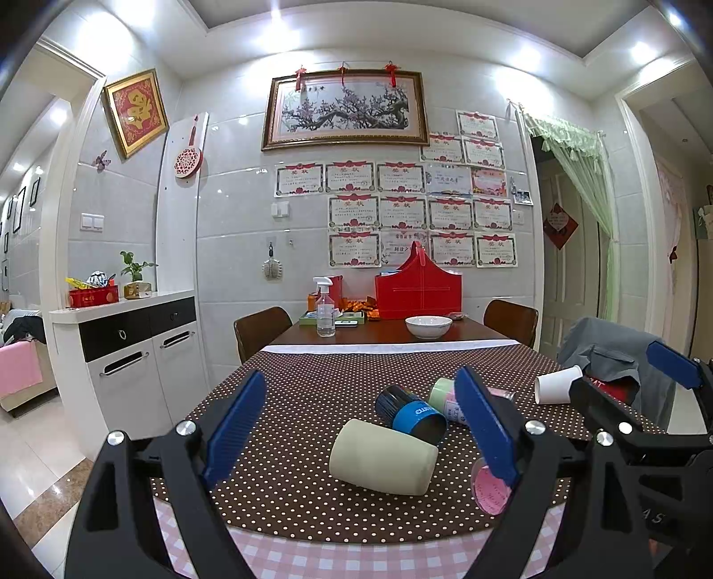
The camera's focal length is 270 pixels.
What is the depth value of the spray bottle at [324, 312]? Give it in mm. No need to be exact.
1012 millimetres
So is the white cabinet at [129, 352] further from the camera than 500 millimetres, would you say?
yes
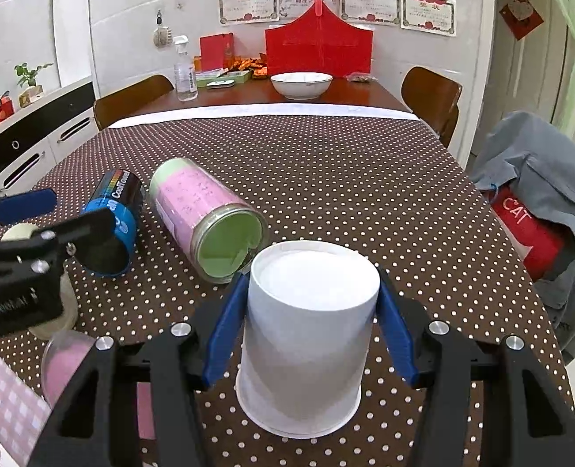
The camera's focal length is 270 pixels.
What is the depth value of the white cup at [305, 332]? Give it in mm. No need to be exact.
89 millimetres
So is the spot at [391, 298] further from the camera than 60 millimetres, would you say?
yes
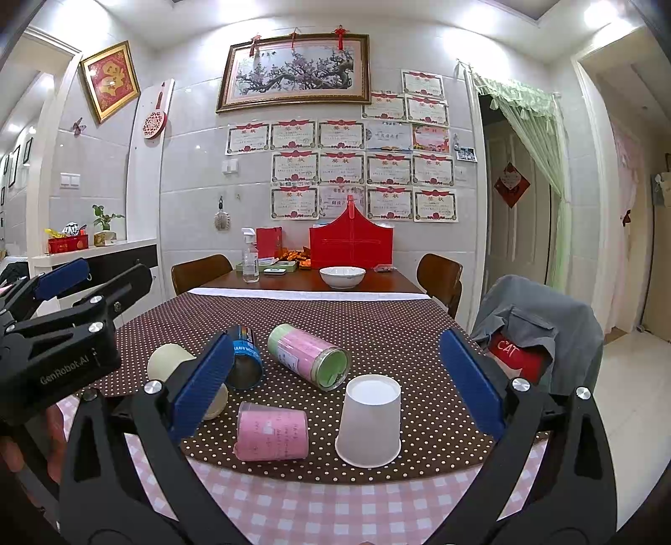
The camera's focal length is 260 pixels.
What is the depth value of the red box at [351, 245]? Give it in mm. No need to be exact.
1280 millimetres
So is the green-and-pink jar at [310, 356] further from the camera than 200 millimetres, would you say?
yes
